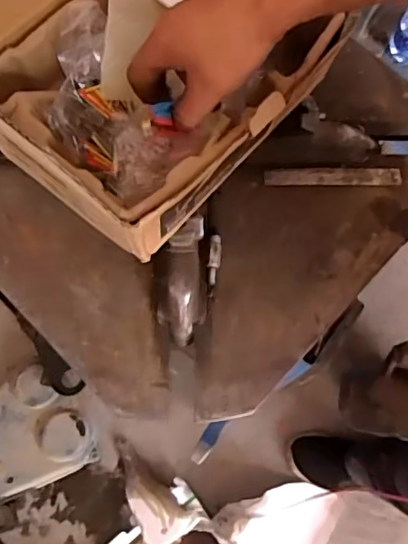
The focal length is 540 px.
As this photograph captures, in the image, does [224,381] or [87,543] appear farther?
[87,543]

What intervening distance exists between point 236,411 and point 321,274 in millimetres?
164

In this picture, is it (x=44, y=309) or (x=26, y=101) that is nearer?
(x=26, y=101)

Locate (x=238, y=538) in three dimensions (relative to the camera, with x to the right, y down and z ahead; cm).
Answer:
(7.0, 51.9, 111.4)

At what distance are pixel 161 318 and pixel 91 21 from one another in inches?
11.33

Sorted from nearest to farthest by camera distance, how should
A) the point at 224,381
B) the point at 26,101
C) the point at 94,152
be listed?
the point at 26,101 < the point at 94,152 < the point at 224,381

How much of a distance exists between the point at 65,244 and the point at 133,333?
0.405 feet

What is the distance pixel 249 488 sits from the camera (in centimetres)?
117.4

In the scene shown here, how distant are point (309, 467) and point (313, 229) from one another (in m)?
0.734

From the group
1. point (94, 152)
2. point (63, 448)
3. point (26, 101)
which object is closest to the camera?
point (26, 101)

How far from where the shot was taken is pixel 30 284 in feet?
1.832

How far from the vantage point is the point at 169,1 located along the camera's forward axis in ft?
1.497

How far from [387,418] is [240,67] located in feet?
2.396

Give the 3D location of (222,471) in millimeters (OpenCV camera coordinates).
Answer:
(40, 419, 1190)

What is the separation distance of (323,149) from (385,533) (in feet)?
2.954

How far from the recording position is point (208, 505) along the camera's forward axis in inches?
45.05

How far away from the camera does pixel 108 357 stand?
1.797 ft

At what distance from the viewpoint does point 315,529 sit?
1.154 m

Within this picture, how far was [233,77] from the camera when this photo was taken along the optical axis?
0.373m

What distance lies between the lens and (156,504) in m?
1.146

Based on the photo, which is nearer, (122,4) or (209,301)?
(122,4)

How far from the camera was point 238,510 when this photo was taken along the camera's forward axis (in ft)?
3.624

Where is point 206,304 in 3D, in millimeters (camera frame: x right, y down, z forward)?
(3, 32, 553)
